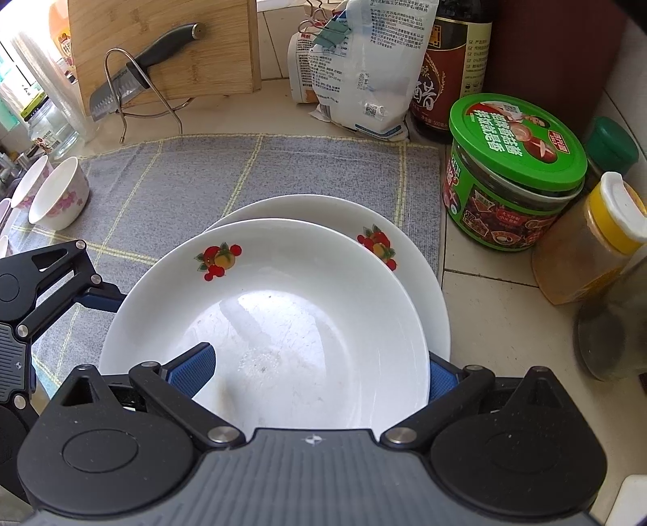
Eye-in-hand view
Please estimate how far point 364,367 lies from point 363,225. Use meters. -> ~0.082 m
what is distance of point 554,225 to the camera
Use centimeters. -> 15.1 cm from the camera.
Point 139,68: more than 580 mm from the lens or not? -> No
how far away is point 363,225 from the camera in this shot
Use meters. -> 0.170 m.
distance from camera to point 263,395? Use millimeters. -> About 133 mm.
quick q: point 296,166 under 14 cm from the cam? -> No
